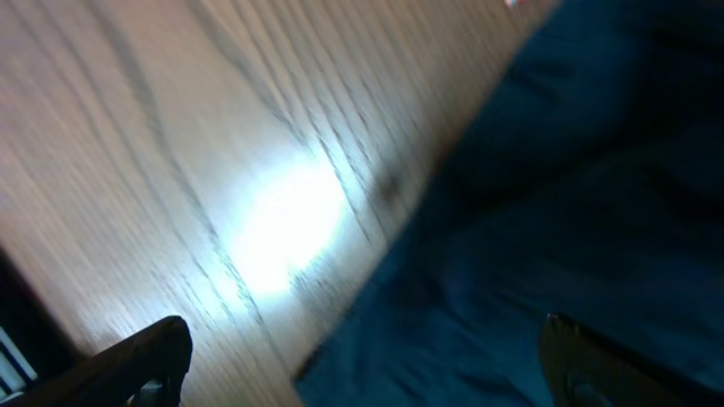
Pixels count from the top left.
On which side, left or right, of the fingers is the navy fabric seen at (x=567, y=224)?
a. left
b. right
b
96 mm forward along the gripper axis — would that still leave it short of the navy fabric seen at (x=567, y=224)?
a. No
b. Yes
a
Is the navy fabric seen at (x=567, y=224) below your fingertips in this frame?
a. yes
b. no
b
